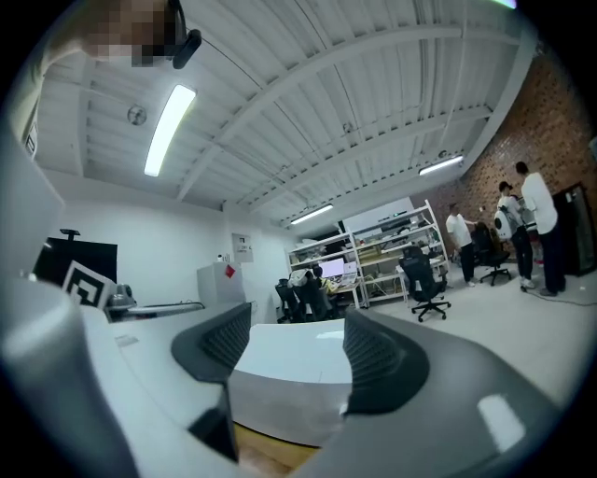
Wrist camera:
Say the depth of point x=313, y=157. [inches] 101.9
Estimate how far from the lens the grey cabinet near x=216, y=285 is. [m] 1.752
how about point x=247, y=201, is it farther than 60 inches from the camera yes
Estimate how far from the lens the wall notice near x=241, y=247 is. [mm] 2964
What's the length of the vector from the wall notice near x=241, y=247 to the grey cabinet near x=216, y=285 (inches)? 50.3
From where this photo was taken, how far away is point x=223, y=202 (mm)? 3069
